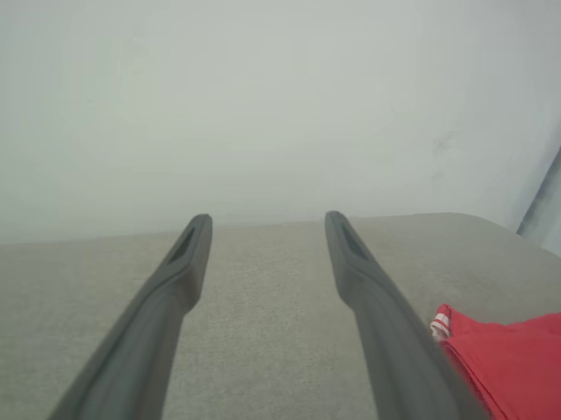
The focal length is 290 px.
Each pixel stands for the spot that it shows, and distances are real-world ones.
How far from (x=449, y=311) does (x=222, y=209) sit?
1.531 ft

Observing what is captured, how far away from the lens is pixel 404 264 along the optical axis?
0.407 meters

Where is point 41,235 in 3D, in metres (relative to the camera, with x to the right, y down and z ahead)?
(-0.463, 0.049, 0.544)

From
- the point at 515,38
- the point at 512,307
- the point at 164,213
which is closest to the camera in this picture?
the point at 512,307

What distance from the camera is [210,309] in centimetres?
30.0

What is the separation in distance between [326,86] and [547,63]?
0.697 meters

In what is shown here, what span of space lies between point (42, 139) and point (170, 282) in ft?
1.861

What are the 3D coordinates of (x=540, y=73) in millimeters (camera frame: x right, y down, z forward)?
(739, -388, 767)

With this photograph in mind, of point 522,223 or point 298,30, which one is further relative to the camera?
point 522,223

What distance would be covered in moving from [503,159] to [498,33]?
38.2cm

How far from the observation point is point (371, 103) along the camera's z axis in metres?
0.642

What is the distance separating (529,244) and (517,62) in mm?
528

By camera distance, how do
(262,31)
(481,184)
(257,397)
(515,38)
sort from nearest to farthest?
1. (257,397)
2. (262,31)
3. (515,38)
4. (481,184)

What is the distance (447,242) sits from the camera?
1.600 feet

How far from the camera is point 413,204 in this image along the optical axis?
0.830 metres

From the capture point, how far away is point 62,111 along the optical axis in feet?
1.527

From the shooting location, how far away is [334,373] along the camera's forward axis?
0.820 ft

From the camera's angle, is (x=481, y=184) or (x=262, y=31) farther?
(x=481, y=184)

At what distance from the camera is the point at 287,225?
0.493 meters

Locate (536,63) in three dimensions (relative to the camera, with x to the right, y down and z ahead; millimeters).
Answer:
(709, -406, 747)

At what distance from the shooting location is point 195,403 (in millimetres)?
217

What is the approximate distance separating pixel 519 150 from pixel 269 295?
994 mm

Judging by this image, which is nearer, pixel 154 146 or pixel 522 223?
pixel 154 146
